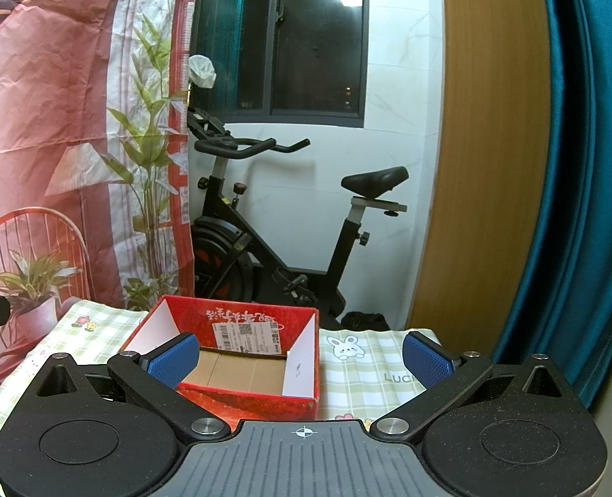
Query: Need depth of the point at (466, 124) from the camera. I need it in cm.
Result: around 65.3 centimeters
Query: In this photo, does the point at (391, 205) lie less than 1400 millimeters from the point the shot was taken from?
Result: yes
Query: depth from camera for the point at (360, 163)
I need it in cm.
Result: around 136.3 centimeters
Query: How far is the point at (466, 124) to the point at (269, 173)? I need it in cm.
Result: around 100.5 centimeters
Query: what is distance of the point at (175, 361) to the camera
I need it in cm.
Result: around 10.4 centimeters
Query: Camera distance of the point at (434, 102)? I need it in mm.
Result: around 1029 millimeters
